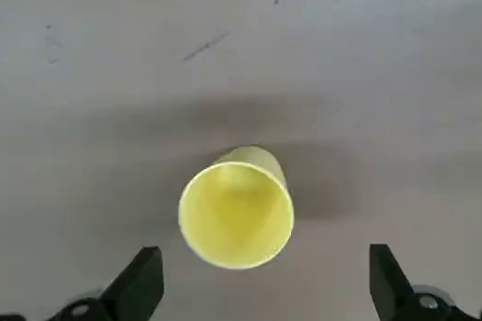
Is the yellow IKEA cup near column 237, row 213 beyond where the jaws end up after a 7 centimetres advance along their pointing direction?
Yes
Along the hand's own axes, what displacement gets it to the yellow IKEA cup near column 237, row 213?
3.4 centimetres to the left, 3.5 centimetres down, 13.2 centimetres forward
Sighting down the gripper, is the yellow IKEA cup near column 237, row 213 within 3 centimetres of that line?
No
